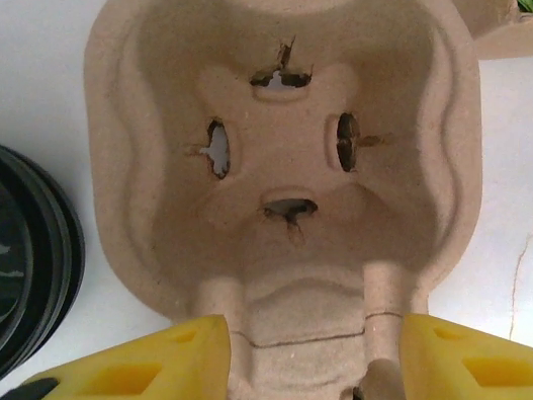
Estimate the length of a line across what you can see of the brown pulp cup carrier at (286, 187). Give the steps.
Real span ≈ 10.6 cm
Endpoints: (94, 187), (480, 187)
Apparent span = 480 - 94 = 386 px
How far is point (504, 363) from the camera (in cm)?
7.0
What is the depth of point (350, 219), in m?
0.14
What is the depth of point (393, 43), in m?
0.12
